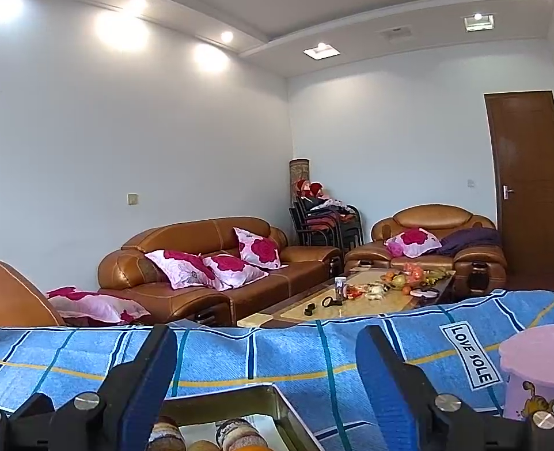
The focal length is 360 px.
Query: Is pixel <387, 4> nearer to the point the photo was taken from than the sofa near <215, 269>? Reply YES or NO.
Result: NO
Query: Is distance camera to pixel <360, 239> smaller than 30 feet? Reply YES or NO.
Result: YES
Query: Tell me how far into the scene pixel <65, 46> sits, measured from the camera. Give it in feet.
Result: approx. 7.1 feet
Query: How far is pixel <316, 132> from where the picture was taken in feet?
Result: approx. 15.1 feet
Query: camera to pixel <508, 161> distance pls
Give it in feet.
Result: approx. 11.0 feet
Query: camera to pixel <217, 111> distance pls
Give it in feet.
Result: approx. 11.8 feet
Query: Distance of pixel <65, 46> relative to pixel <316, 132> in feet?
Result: approx. 10.7 feet
